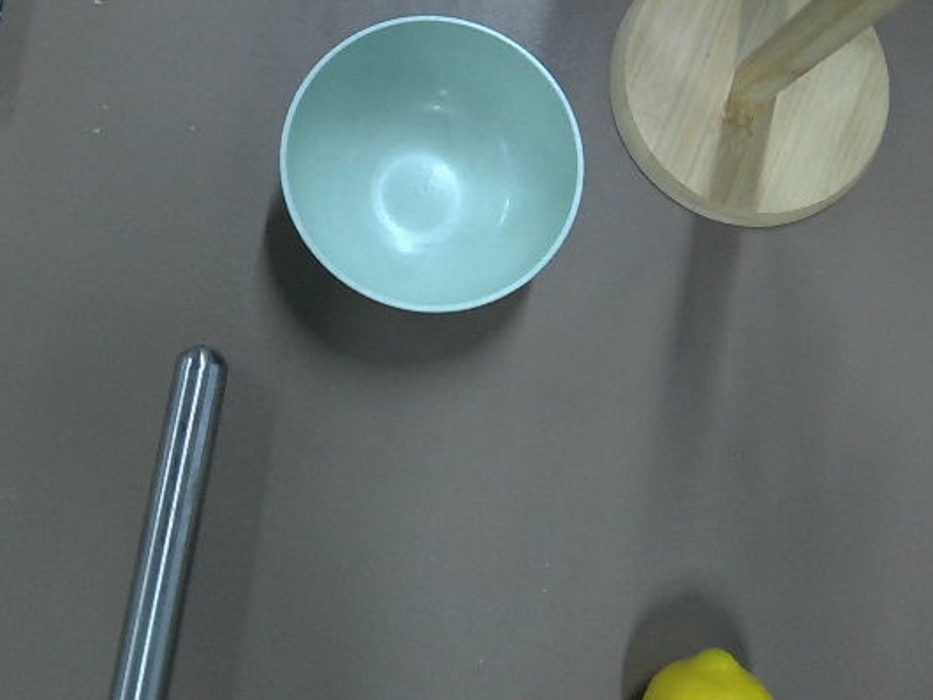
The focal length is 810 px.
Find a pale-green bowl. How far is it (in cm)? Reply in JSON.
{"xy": [432, 152], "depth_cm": 40.3}
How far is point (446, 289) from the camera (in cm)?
37.3
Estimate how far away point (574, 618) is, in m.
0.389
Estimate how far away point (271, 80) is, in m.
0.414
